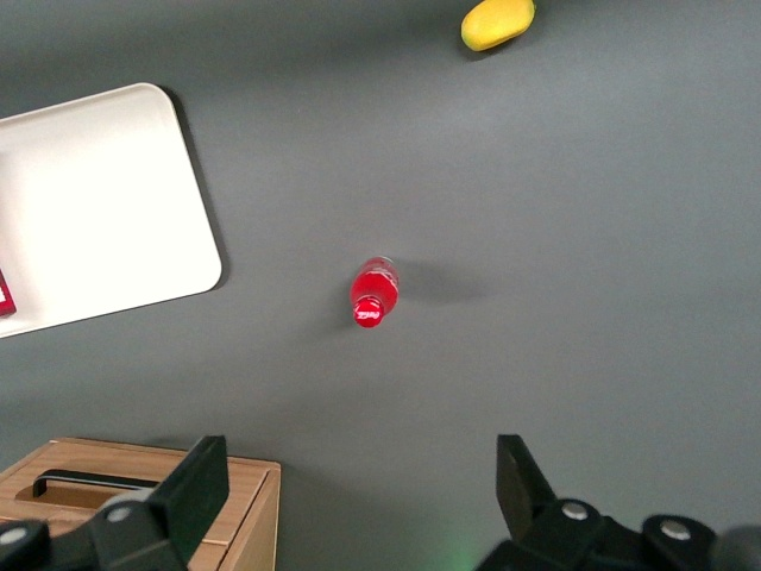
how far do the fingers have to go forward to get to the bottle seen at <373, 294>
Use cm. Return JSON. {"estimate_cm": 30.4}
